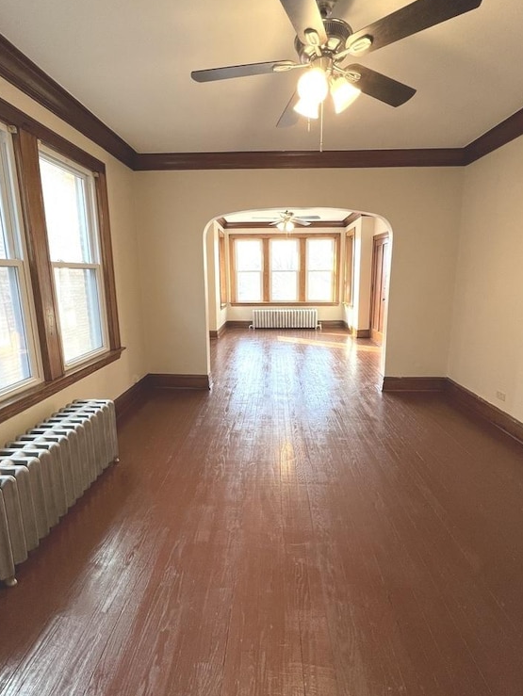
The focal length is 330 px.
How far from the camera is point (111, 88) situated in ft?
7.27

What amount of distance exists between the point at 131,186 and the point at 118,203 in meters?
0.44

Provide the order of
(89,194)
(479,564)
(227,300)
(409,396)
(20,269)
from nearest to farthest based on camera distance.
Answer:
(479,564) < (20,269) < (89,194) < (409,396) < (227,300)

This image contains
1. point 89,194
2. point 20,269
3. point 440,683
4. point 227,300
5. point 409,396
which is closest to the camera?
point 440,683

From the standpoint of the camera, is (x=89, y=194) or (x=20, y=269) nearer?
(x=20, y=269)

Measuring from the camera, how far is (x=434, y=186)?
3.55 meters

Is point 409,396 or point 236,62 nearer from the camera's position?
point 236,62

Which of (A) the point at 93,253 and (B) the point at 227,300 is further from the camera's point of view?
(B) the point at 227,300

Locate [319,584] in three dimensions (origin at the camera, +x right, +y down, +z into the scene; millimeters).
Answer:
(282, 1122, 1647)

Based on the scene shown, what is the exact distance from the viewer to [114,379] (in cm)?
338

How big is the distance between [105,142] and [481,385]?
438 centimetres

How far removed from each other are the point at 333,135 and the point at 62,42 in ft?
7.27

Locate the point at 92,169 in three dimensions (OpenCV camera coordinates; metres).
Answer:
(-1.51, -1.61, 2.85)

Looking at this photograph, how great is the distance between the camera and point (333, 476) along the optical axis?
246 cm

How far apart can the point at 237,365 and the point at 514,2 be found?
4.53m

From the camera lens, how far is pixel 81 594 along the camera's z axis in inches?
63.7

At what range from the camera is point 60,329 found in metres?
2.53

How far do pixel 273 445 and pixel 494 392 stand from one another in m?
2.20

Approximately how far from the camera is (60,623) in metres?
1.49

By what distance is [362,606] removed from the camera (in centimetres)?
154

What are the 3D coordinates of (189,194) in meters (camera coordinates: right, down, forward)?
(-0.82, -1.79, 3.67)

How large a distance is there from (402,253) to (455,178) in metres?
0.97

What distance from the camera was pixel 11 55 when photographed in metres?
1.80
